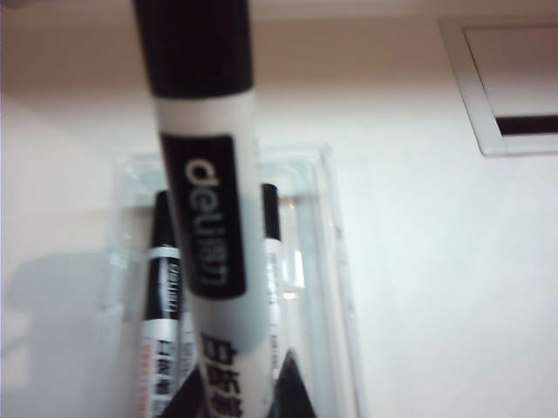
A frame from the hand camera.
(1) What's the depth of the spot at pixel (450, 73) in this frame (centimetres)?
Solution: About 25.2 centimetres
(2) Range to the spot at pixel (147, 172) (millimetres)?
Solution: About 218 millimetres
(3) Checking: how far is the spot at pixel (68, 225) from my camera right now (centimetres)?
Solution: About 20.4 centimetres
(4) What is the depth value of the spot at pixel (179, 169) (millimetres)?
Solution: About 53 millimetres
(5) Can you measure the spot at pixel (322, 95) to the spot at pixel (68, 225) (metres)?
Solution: About 0.160 metres
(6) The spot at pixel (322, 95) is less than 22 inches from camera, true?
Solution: Yes
